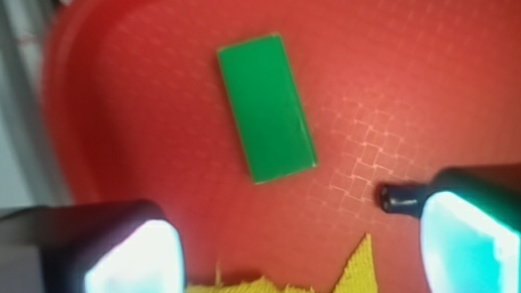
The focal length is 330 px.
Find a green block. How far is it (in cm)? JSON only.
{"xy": [256, 73], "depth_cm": 14.3}
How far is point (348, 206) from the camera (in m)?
0.154
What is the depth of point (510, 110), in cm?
16.7
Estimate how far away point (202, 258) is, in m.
0.145
